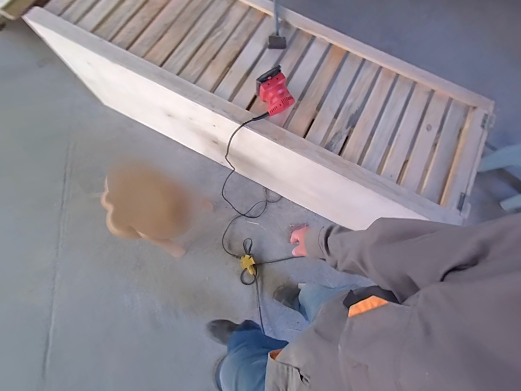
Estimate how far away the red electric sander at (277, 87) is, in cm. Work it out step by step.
Edges: (265, 72), (282, 111)
True size ≈ 15.5 cm
Size in pixels = √((282 - 265)² + (111 - 72)²) = 43 px
Focal length ≈ 240 px
Distance = focal length × true size / size in pixels = 240 × 15.5 / 43 = 86.5 cm
